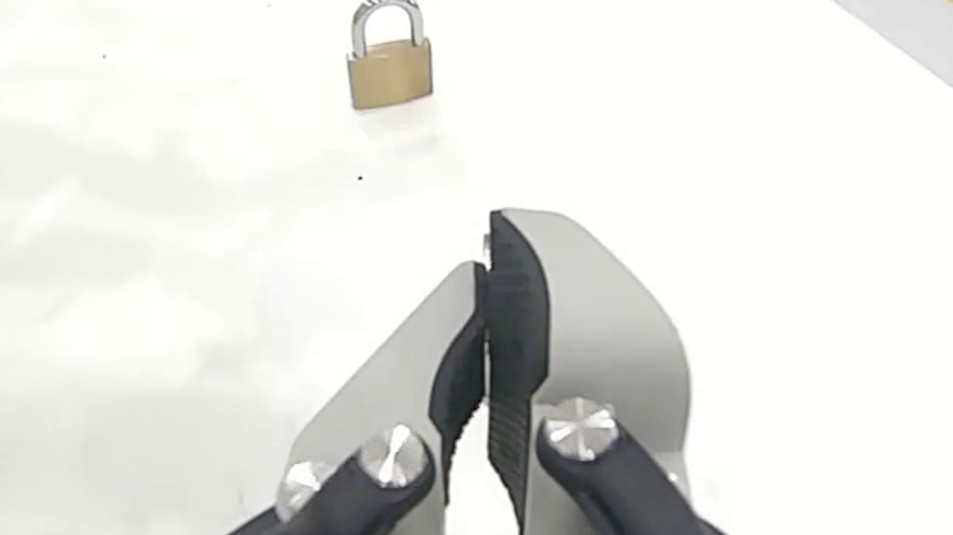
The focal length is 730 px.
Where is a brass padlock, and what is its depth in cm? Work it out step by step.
Location: (398, 70)
Edges: (351, 54), (428, 44)
Apparent size = sqrt((428 - 351)^2 + (54 - 44)^2) = 78 px
Real size ≈ 4.0 cm
Depth = focal length * real size / apparent size = 730 * 4.0 / 78 = 37.4 cm
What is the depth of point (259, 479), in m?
0.26
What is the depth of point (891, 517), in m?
0.25
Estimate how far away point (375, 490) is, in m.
0.08
